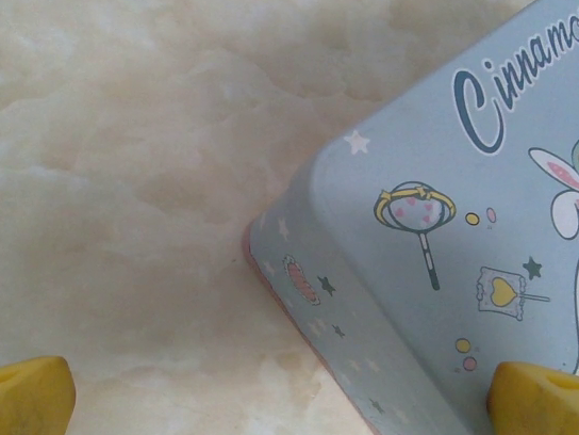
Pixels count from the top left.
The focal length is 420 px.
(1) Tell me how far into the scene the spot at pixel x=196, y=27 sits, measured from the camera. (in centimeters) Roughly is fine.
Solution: 18 centimeters.
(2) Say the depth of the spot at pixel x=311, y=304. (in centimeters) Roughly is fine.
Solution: 13 centimeters.
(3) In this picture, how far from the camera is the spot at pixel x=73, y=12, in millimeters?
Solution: 160 millimeters.
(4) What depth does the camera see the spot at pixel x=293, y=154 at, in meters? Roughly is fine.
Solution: 0.18 meters.
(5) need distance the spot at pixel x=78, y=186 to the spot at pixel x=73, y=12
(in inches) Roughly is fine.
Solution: 3 inches.
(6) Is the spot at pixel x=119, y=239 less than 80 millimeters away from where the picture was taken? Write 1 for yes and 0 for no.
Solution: 0
